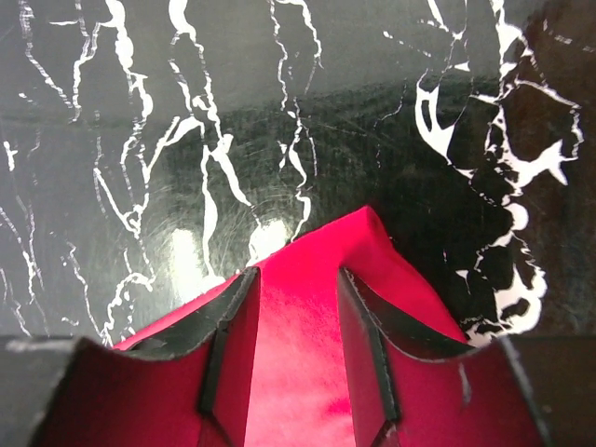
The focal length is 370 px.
<question>Next, the distance between the point at (x=396, y=239) and the point at (x=270, y=337). I need it in millimetres.</question>
<answer>Approximately 74mm</answer>
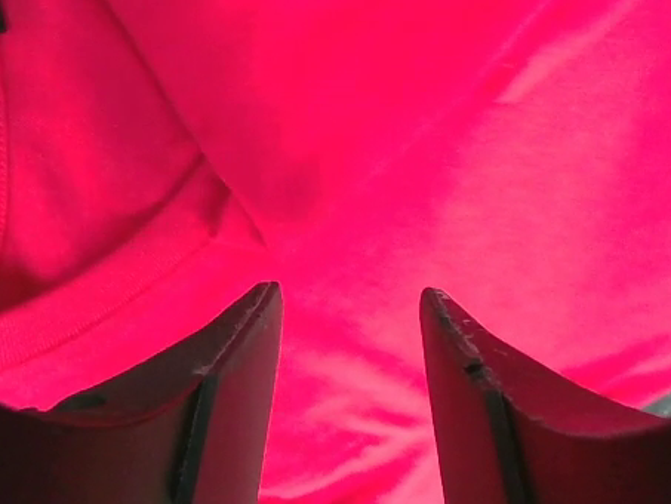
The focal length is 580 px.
<question>Next, the distance between the point at (x=347, y=45) and the point at (x=265, y=65). I need it in millimetres.</question>
<answer>Approximately 24mm</answer>
